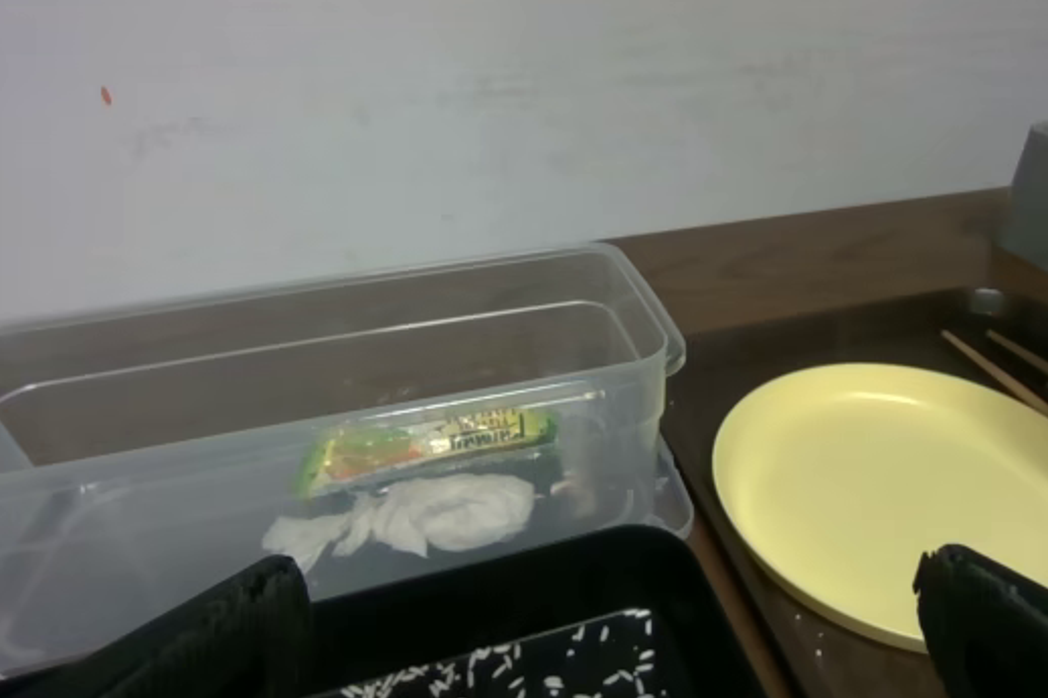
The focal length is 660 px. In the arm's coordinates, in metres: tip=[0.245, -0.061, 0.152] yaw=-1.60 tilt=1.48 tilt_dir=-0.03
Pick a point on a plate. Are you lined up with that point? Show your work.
Plate: at (883, 462)
Going straight down, the gripper lands: below the image
Gap right in the image ≈ 0.141 m
Gap up in the image ≈ 0.199 m
Image right, in the arm's axes = (cos(yaw), sin(yaw)) = (cos(-1.60), sin(-1.60)) = (-0.029, -1.000)
Image up, in the arm's axes = (-sin(yaw), cos(yaw)) = (1.000, -0.029)
Move = gap right × image right + gap up × image up = 0.141 × (-0.029, -1.000) + 0.199 × (1.000, -0.029) = (0.195, -0.147) m
Target = tip + move = (0.245, -0.061) + (0.195, -0.147) = (0.440, -0.208) m
Length of the move = √(0.195² + (-0.147)²) = 0.244 m
Lined up (within 0.02 m)? 0.244 ≥ 0.02, so no
